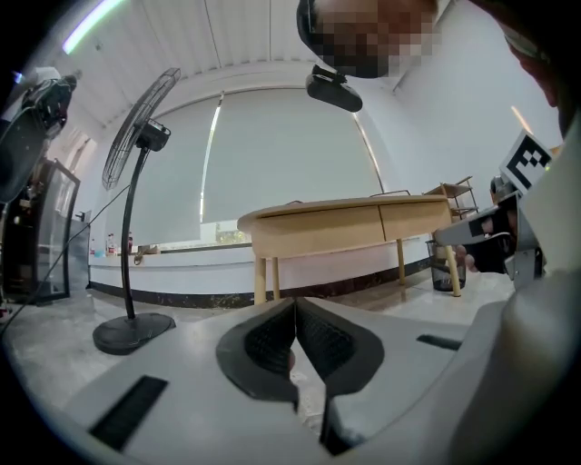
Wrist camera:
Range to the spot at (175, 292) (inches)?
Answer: About 29.4 inches from the camera.
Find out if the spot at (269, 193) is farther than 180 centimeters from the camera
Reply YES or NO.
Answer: NO
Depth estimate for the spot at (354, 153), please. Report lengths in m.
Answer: The spot at (354, 153) sits about 1.265 meters away.
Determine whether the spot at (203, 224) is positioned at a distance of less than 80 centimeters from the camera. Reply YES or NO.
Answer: NO
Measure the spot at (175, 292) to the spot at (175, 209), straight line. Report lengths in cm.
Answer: Just about 75.1 centimeters.
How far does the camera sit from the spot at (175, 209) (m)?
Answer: Approximately 1.035 meters.
